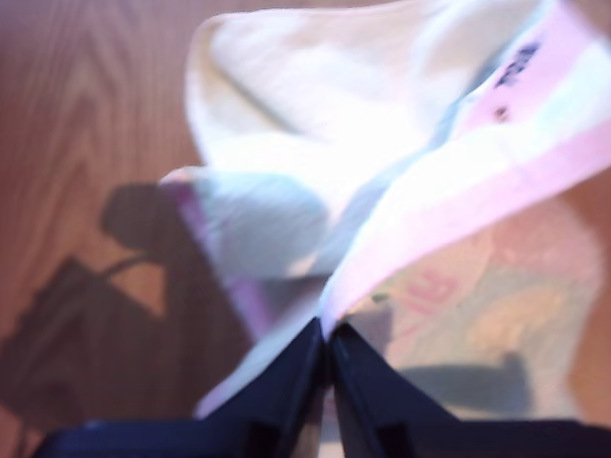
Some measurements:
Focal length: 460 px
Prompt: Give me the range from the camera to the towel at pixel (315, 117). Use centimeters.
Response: Close to 21.1 cm.

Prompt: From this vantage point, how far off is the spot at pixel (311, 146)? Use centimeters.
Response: Its depth is about 20.9 cm.

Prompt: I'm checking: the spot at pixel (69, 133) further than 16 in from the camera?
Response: No.

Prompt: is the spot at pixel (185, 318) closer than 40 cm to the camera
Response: Yes.

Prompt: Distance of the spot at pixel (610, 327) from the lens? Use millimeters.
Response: Estimated at 191 mm.

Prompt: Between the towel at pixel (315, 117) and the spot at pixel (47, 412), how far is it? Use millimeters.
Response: About 180 mm apart.

